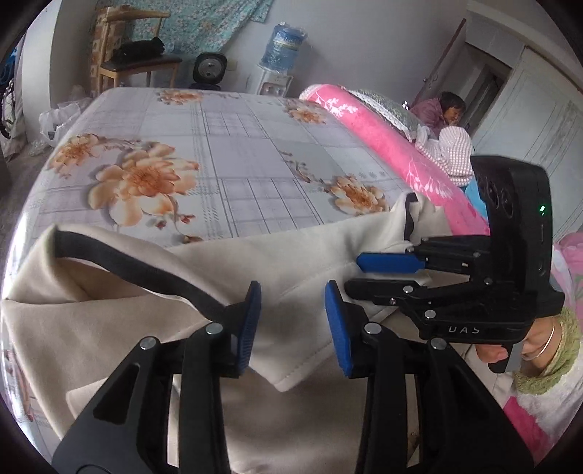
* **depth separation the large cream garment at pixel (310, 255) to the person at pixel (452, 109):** 98.8 cm
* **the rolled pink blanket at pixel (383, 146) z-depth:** 47.9 cm
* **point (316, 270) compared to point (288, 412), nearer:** point (288, 412)
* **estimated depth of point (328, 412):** 11.2 cm
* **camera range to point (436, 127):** 128.7 cm
